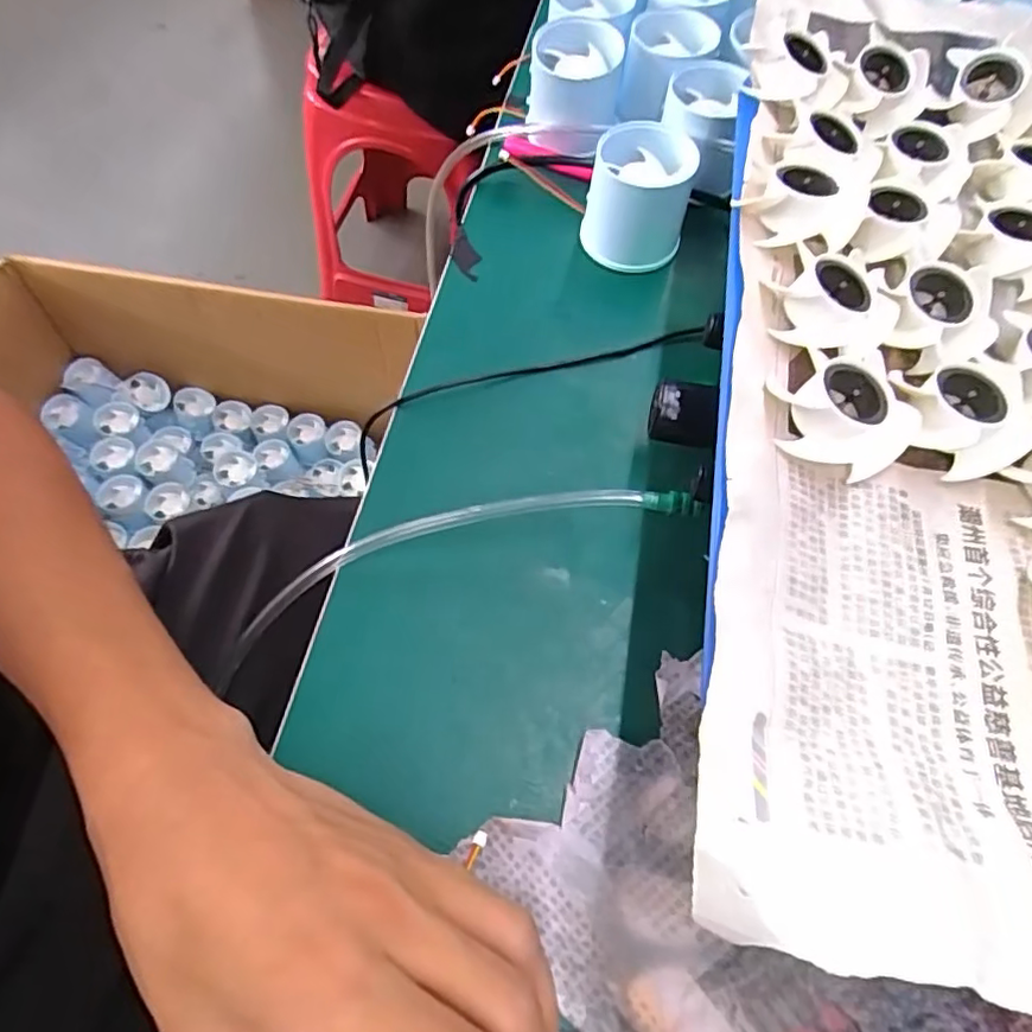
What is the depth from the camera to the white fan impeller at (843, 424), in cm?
20.8
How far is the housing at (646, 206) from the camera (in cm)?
35.8
